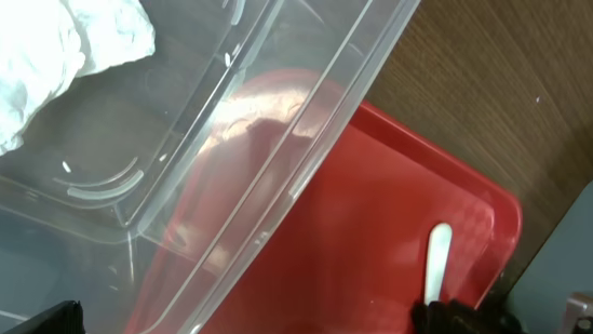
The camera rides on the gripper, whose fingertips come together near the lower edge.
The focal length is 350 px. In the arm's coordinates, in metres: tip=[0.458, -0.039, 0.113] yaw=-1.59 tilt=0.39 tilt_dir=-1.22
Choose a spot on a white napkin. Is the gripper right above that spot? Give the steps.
White napkin: at (1, 52)
Where the gripper would land: (233, 285)
Gap right in the image ≈ -0.067 m
Gap up in the image ≈ 0.071 m
Image right, in the arm's axes = (cos(yaw), sin(yaw)) = (cos(-1.59), sin(-1.59)) = (-0.019, -1.000)
Image up, in the arm's axes = (-sin(yaw), cos(yaw)) = (1.000, -0.019)
Move = gap right × image right + gap up × image up = -0.067 × (-0.019, -1.000) + 0.071 × (1.000, -0.019) = (0.072, 0.066) m
Goal = tip + move = (0.458, -0.039) + (0.072, 0.066) = (0.530, 0.027) m
Distance to move = √(0.072² + 0.066²) = 0.098 m
Lined up (within 0.02 m)? 0.098 ≥ 0.02, so no
